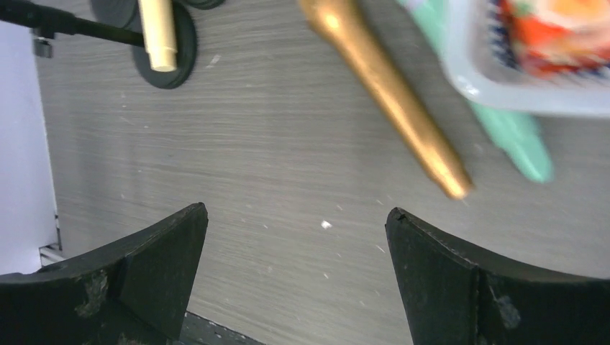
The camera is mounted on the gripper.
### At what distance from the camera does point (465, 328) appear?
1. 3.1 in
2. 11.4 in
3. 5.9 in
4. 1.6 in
1

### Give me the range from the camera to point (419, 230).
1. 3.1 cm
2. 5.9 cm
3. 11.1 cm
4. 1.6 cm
3

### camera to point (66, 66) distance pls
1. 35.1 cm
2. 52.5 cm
2

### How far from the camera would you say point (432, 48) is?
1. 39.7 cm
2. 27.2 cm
2

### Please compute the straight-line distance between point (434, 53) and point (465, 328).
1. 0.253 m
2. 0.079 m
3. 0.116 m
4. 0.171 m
1

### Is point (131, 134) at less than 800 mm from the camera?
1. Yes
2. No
1

